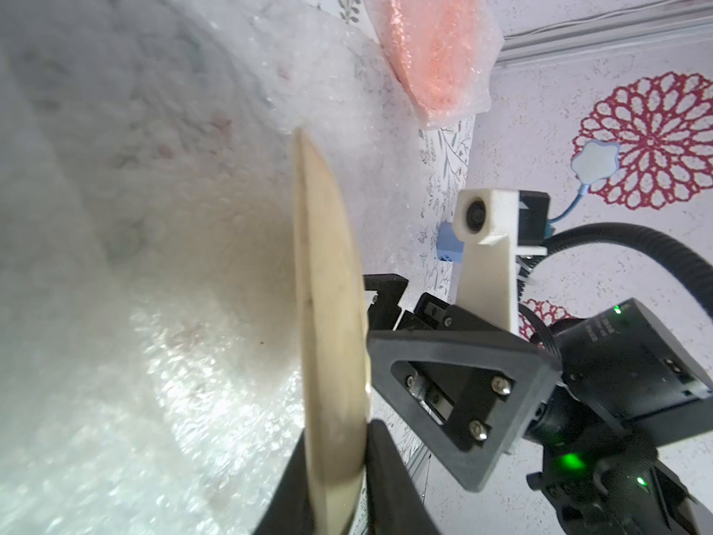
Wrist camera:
The surface at (582, 305) has a depth from the camera of 54cm.
The surface at (560, 83) appears at a camera distance of 55cm.
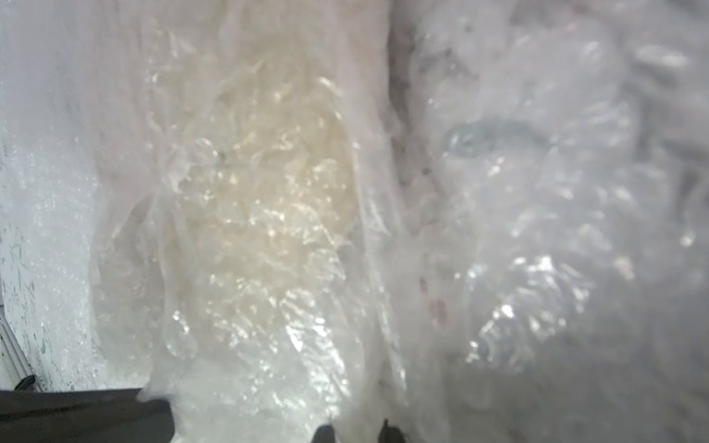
The surface at (470, 63) has a depth from the camera of 8cm.
The surface at (582, 340) appears at a camera distance of 7cm.
